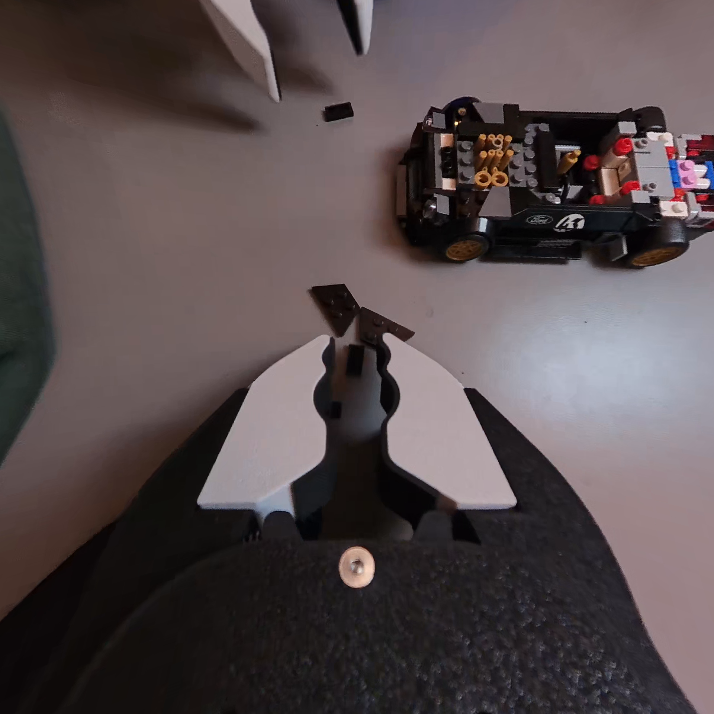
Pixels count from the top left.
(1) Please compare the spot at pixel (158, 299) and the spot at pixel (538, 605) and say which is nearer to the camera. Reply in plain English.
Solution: Out of the spot at pixel (158, 299) and the spot at pixel (538, 605), closest to the camera is the spot at pixel (538, 605).
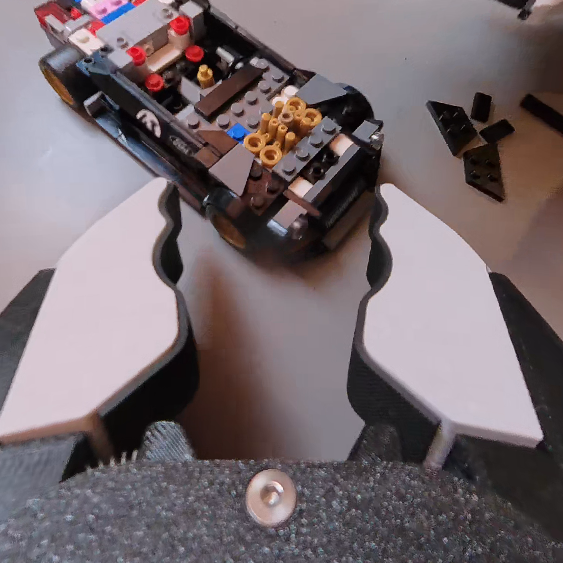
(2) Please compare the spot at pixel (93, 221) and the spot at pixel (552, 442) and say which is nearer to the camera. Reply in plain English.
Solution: Out of the spot at pixel (93, 221) and the spot at pixel (552, 442), closest to the camera is the spot at pixel (552, 442).
